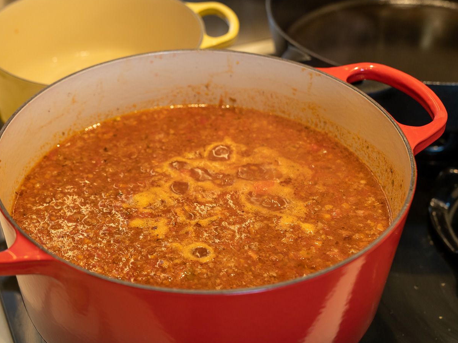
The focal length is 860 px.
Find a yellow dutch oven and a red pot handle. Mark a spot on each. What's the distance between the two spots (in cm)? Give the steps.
Yellow dutch oven: at (79, 35), depth ≈ 91.0 cm
Red pot handle: at (407, 87), depth ≈ 63.6 cm
Offset in the image plane ≈ 29.5 cm
Depth offset = 91.0 − 63.6 = 27.4 cm
Distance = √(offset in the image plane² + depth offset²) = √(29.5² + 27.4²) = 40.3 cm
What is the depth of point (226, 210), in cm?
65.1
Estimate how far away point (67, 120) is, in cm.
70.7
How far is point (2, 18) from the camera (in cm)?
83.2
